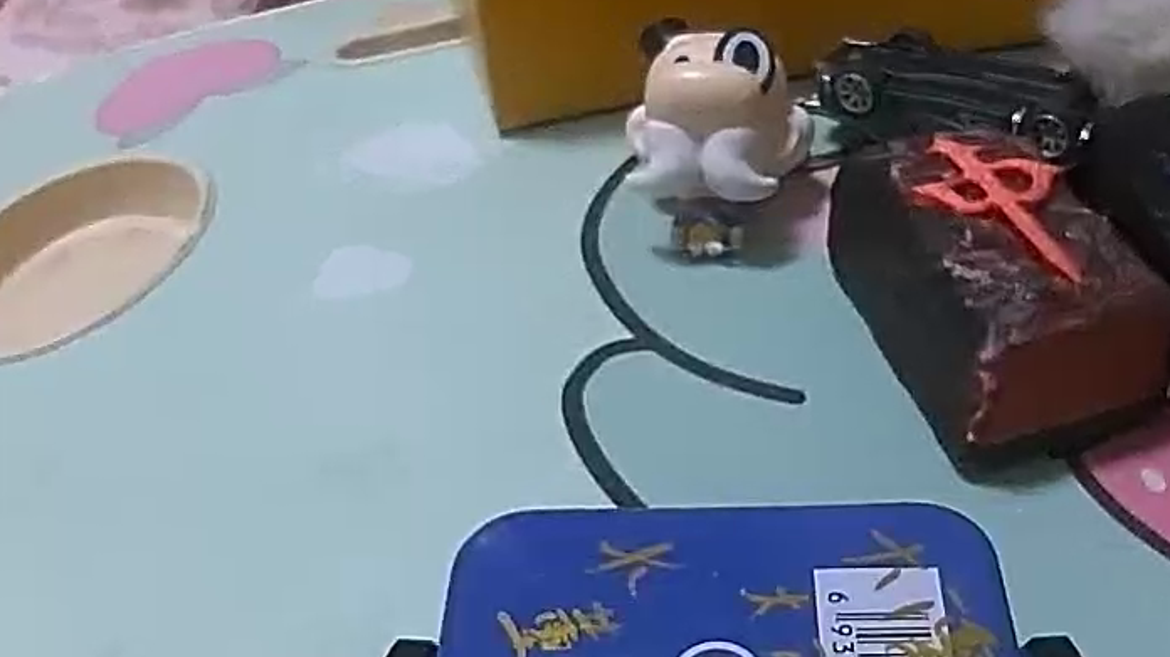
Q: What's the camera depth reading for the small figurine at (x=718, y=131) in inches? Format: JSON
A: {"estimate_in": 6.9}
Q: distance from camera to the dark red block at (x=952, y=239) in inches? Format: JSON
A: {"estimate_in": 5.9}
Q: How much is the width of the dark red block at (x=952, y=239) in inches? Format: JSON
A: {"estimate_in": 1.6}
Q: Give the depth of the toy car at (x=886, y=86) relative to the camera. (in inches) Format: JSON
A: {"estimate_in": 7.7}
